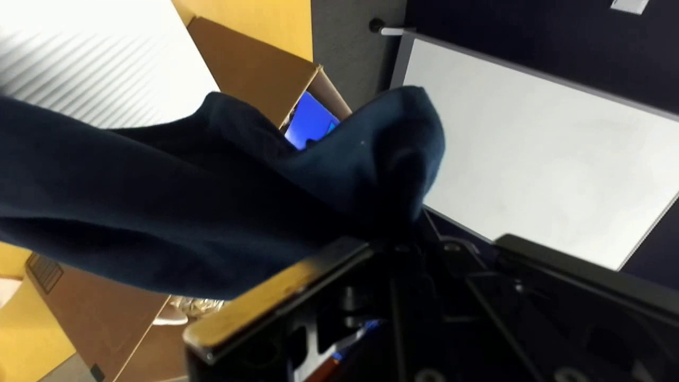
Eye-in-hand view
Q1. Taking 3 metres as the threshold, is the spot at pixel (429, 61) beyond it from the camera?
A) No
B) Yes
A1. A

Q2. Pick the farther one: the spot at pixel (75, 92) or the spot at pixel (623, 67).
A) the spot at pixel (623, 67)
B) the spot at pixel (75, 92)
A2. A

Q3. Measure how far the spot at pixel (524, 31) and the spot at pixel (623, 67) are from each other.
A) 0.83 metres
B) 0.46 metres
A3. B

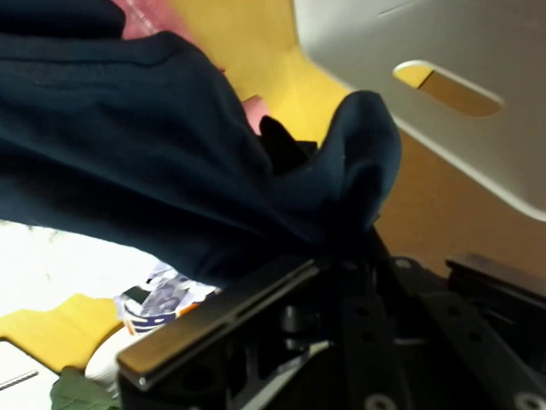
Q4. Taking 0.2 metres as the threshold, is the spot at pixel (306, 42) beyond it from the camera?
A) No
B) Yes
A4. B

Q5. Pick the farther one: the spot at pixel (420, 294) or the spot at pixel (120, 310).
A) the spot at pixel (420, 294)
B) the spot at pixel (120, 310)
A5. B

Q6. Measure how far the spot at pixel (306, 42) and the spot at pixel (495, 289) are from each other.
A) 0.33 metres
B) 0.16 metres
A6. A

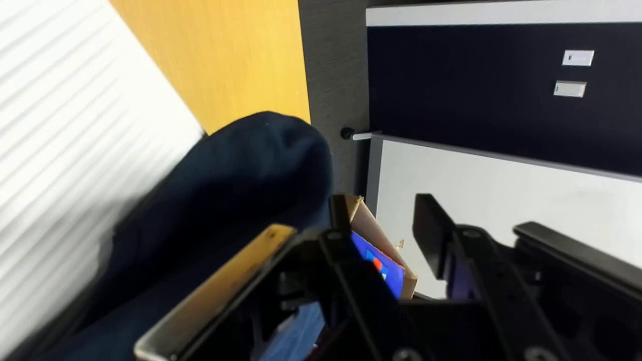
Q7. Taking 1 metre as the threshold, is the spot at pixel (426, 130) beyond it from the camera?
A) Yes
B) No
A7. A

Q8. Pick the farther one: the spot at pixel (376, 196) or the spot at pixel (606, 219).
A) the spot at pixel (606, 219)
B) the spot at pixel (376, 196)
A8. B

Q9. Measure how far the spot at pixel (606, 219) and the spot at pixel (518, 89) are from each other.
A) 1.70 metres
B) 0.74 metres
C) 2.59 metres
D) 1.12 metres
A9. B

